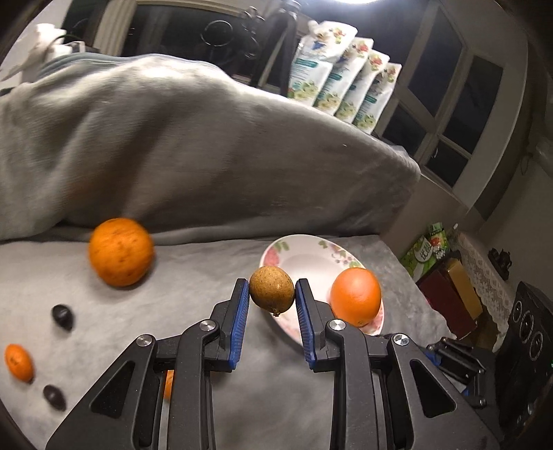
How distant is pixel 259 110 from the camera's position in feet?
0.623

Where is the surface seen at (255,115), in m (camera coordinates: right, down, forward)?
(-0.017, -0.115, 0.190)

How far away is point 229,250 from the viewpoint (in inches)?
10.87

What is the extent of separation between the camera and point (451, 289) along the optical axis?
1.790ft

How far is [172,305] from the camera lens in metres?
0.190

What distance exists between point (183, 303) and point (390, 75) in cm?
62.2

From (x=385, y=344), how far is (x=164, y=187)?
0.763 ft

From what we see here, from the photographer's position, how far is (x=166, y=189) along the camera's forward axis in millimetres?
208

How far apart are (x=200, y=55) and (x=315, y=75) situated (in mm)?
674

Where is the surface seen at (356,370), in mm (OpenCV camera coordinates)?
(27, 45, 54)

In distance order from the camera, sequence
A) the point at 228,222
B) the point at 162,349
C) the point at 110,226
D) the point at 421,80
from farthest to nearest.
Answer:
1. the point at 421,80
2. the point at 228,222
3. the point at 110,226
4. the point at 162,349

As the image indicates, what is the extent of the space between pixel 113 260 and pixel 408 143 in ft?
6.347

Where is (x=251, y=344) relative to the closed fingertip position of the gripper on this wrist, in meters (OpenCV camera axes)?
(-0.021, 0.079, 0.059)

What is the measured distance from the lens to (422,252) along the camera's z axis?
641 mm

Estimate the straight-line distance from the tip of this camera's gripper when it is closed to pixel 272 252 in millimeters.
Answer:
131

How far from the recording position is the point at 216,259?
0.258 metres

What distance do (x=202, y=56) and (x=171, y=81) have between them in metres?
0.824

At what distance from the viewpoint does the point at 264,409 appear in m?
0.140

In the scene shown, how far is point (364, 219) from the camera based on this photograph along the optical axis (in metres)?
0.398

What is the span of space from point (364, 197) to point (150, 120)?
0.344 meters

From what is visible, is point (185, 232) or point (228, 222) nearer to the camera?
point (185, 232)

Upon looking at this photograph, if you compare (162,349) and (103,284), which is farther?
(103,284)

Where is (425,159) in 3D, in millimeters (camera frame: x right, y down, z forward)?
(1410, -651, 1512)

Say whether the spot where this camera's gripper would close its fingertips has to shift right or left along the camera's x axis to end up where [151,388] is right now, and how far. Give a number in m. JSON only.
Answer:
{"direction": "left", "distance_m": 0.041}

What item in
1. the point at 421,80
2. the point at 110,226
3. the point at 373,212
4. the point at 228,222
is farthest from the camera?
the point at 421,80

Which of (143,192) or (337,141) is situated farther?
(337,141)

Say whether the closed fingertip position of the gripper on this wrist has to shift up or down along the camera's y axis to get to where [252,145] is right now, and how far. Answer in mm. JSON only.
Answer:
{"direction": "up", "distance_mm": 123}
